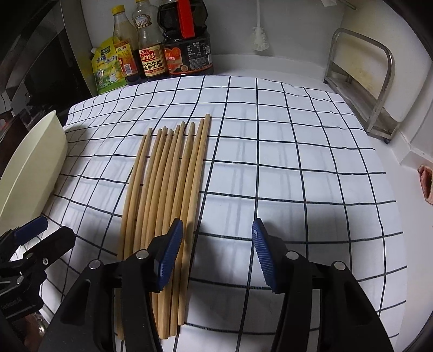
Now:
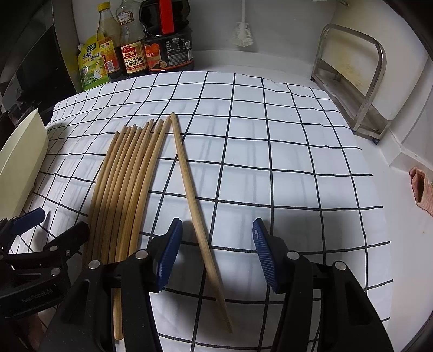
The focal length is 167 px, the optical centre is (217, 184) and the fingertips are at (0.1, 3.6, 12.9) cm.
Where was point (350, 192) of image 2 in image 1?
[368, 188]
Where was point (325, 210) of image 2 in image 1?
[348, 205]
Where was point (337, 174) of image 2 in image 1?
[356, 173]
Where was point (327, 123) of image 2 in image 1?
[344, 126]
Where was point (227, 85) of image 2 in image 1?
[250, 89]
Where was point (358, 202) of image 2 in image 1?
[375, 197]
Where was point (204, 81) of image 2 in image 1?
[228, 86]
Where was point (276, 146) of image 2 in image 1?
[303, 148]
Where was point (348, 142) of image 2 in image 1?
[364, 143]
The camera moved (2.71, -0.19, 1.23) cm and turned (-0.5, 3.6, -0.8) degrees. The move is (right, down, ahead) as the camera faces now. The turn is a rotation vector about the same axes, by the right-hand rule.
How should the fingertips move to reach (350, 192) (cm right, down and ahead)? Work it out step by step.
Same point in image 1: (368, 188)
Lens distortion: too large to triangulate
Depth ~ 12.9 cm
Right of the camera ~ 13.4 cm
Down from the camera ~ 0.8 cm
Offset = (right, down, depth) - fingertips = (13.4, 0.8, 12.9) - (0.1, 3.6, 12.9) = (13.3, -2.8, 0.0) cm
Between the fingers? no
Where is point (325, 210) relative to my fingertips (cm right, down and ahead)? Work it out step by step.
Same point in image 1: (348, 205)
Lens distortion: too large to triangulate
Depth ~ 12.6 cm
Right of the camera ~ 9.8 cm
Down from the camera ~ 2.4 cm
Offset = (right, down, depth) - fingertips = (9.8, 2.4, 12.6) - (0.1, 3.6, 12.9) = (9.7, -1.2, -0.3) cm
Between the fingers? no
